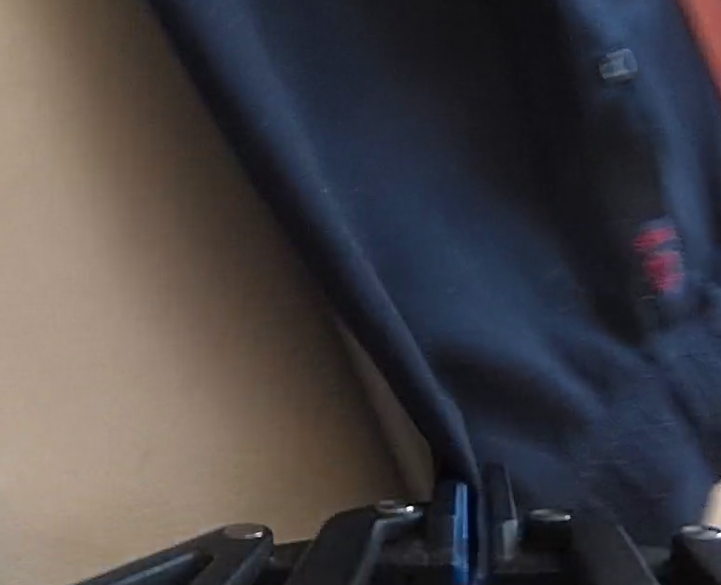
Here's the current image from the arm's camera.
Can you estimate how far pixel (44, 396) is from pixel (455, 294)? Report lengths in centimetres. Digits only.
10.1
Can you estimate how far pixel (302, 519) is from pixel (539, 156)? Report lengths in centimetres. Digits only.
13.8
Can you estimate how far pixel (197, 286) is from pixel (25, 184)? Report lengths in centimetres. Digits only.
4.5
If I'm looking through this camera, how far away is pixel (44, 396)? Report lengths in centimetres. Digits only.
12.8
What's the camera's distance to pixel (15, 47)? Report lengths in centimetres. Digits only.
13.4
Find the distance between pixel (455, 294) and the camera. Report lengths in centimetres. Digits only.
17.4
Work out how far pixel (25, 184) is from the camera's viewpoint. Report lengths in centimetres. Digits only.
13.3
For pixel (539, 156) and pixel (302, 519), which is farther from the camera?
pixel (539, 156)
